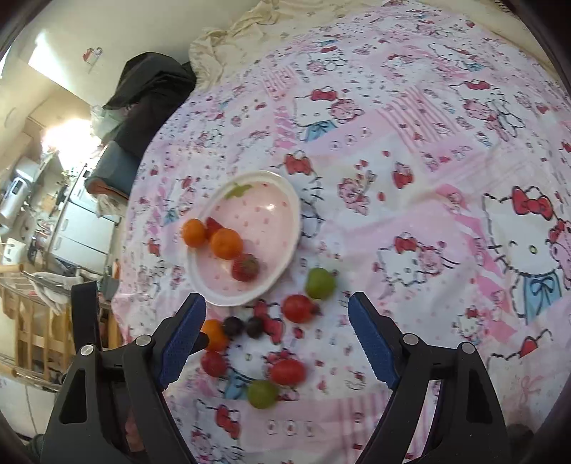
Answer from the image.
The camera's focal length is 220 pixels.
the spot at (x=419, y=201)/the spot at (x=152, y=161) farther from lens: spot at (x=152, y=161)
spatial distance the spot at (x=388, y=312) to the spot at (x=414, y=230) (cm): 8.2
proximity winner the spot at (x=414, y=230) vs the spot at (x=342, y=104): spot at (x=414, y=230)
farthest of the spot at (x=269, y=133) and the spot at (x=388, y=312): spot at (x=269, y=133)
